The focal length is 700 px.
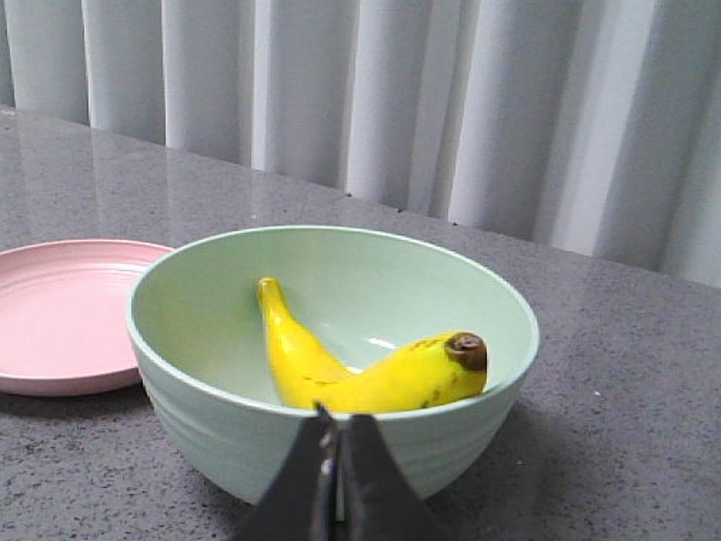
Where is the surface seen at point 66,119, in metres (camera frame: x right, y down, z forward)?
(-0.404, -0.208, 0.954)

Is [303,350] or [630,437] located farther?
[630,437]

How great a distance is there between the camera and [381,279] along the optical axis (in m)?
0.429

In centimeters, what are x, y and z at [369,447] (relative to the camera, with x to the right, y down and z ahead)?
(0.1, 2.5, 10.0)

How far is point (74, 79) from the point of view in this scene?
92.8cm

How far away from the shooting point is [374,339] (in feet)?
1.409

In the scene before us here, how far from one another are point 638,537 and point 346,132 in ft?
1.755

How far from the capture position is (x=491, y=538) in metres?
0.340

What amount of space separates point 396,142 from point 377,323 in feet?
1.191

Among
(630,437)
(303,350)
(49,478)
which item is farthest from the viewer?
(630,437)

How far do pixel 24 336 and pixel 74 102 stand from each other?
0.577 meters

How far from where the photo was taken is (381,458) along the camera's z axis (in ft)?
0.318

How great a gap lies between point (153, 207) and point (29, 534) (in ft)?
1.445

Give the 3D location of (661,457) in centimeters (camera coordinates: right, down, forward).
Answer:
(17.4, 10.8, 41.2)

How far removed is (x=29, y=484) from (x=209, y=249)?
153 mm

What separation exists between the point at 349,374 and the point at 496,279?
0.312 feet

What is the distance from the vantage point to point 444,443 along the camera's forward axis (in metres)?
0.278

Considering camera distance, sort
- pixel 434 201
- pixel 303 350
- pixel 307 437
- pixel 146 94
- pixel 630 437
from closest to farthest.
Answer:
pixel 307 437
pixel 303 350
pixel 630 437
pixel 434 201
pixel 146 94

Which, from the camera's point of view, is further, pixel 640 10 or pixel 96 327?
pixel 640 10

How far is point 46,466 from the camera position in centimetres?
35.5

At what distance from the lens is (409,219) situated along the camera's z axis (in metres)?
0.749

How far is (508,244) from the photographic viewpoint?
0.702m
